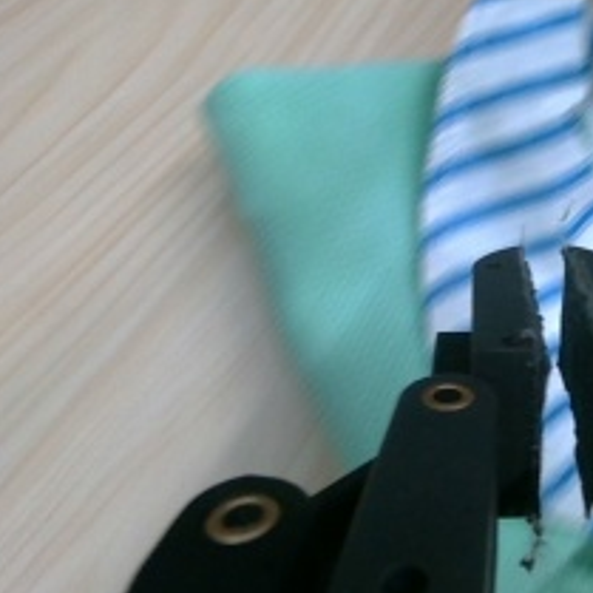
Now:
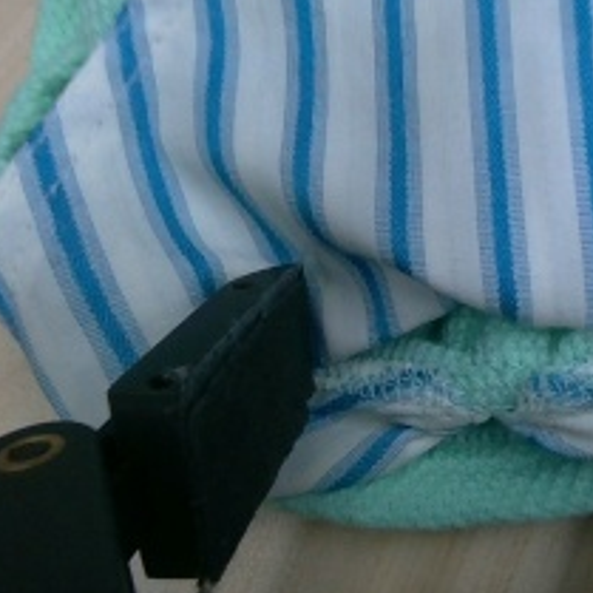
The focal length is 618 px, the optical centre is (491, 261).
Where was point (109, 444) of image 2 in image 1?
on the gripper
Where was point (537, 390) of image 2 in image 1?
out of view
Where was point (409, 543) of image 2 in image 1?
out of view
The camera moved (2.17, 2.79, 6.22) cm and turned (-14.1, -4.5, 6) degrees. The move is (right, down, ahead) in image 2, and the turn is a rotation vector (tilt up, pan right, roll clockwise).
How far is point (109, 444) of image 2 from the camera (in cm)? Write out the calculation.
Same point in image 1: it moves with the camera, so can't triangulate
Depth ≈ 6.1 cm
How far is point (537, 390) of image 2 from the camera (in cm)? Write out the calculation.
Same point in image 1: out of view, so can't triangulate
Depth ≈ 8.6 cm
